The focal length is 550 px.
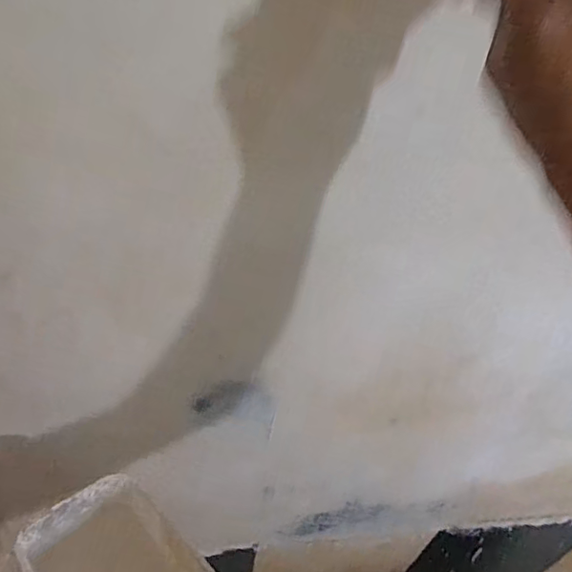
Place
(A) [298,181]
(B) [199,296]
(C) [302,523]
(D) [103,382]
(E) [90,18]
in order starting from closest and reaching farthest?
1. (E) [90,18]
2. (A) [298,181]
3. (B) [199,296]
4. (D) [103,382]
5. (C) [302,523]

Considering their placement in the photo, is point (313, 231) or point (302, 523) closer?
point (313, 231)

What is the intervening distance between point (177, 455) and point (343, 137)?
1.652 ft

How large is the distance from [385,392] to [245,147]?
1.305 ft

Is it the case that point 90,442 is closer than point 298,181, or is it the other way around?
point 298,181

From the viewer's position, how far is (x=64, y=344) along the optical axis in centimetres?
56.6

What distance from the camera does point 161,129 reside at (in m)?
0.44

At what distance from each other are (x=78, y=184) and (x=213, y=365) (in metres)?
0.25

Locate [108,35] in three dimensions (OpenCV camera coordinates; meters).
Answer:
(-0.122, -0.170, 0.395)

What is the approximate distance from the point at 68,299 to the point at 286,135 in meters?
0.26

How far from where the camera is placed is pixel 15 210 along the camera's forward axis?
458 millimetres

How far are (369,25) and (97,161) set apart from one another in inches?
8.86

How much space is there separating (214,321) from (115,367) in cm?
12.9

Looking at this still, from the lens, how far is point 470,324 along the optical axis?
2.080ft

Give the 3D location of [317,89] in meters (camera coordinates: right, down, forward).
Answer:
(0.023, -0.146, 0.430)

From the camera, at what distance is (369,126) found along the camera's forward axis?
0.45 m

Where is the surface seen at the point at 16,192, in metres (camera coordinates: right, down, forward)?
(-0.215, -0.074, 0.446)

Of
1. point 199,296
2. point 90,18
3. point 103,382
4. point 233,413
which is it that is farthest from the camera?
point 233,413

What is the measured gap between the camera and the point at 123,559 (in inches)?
18.16

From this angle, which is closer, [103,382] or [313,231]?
[313,231]

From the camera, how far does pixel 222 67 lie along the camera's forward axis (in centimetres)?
41.0

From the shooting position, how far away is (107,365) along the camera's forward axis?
59.0 centimetres

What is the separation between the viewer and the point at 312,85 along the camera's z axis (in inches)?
16.83
